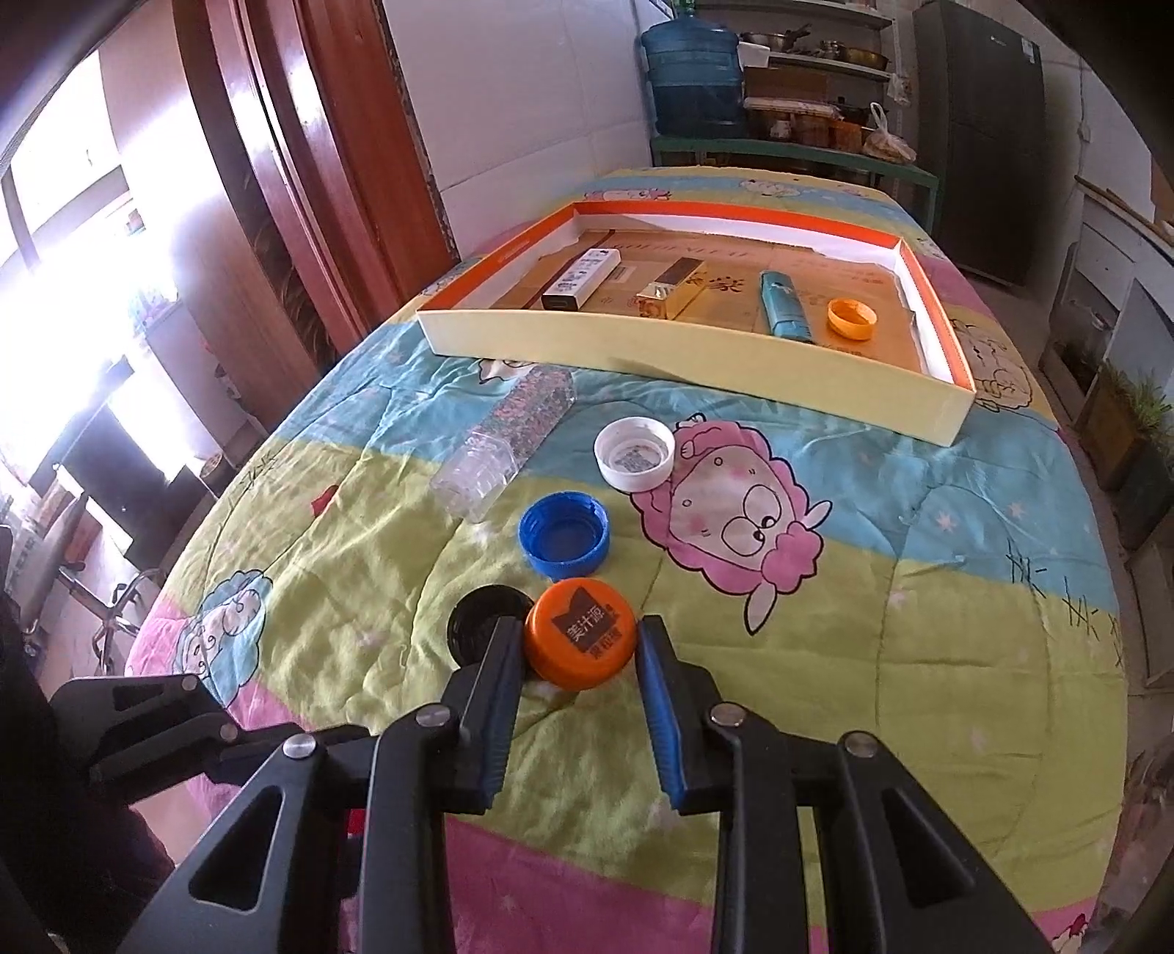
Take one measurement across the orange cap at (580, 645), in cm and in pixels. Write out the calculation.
Physical size ≈ 3.1 cm
Opposite edges: (580, 577), (580, 690)
Size in pixels = 690 − 577 = 113 px
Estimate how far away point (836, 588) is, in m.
0.131
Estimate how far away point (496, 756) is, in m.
0.075
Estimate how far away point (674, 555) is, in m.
0.151
